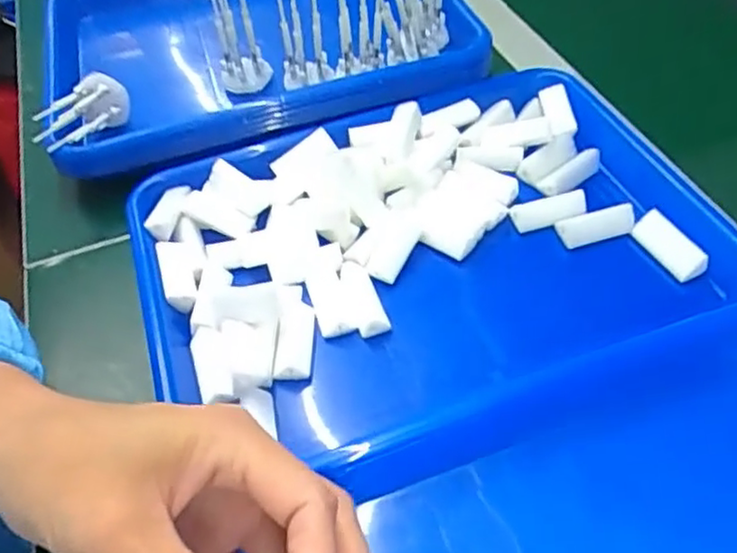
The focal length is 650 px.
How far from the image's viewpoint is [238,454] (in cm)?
21.5

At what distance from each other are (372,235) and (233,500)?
0.677ft

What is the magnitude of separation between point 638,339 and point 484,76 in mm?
240

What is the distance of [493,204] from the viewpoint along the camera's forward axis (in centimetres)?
40.6

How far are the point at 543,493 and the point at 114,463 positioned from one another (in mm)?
201

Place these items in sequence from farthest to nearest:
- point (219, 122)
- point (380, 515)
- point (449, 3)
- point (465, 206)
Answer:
point (449, 3) > point (219, 122) > point (465, 206) > point (380, 515)

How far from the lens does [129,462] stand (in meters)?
0.210

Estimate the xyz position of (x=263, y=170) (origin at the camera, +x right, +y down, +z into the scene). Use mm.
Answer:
(-72, -72, 445)

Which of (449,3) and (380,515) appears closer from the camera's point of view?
(380,515)

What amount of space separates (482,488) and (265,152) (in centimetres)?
26.6

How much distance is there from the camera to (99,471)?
20.6cm

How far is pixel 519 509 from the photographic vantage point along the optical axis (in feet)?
1.026

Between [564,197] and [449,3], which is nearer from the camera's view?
[564,197]

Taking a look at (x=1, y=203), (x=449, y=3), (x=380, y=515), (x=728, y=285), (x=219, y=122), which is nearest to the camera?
(x=380, y=515)

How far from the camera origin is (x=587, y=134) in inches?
17.70

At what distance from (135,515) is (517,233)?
29.0cm

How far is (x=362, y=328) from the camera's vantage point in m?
0.368

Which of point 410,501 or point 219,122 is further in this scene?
point 219,122

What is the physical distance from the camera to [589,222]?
407 millimetres

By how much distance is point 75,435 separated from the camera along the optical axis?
213 millimetres

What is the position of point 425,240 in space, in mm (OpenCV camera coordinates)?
(36, -22, 408)

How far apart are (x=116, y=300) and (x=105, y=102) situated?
0.144 metres

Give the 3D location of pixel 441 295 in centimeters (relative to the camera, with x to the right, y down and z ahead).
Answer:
(4.3, 1.1, 38.5)
